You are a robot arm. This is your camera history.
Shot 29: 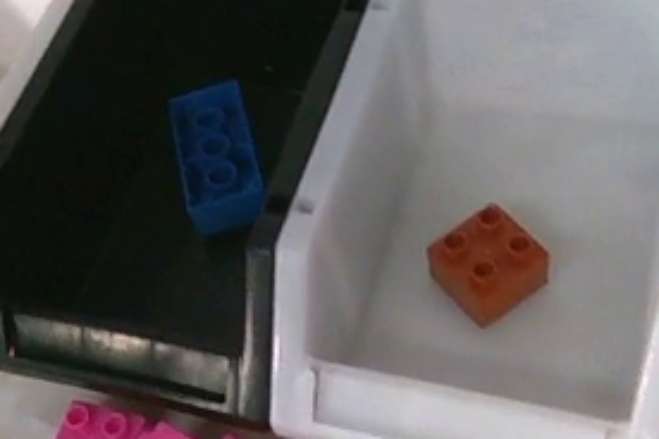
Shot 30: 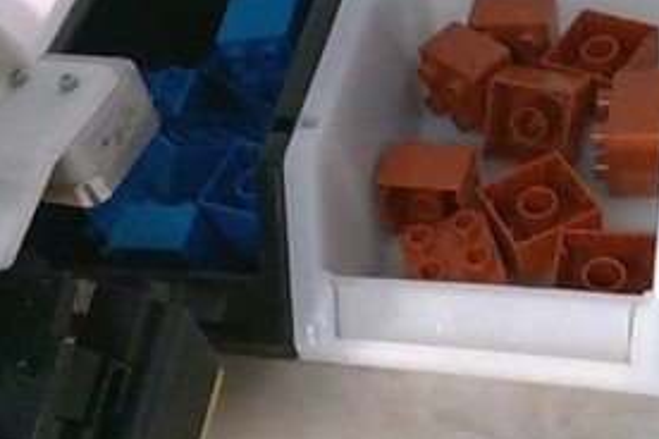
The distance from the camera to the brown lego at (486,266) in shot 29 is thirty-three centimetres.
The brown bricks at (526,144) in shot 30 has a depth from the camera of thirty-four centimetres.
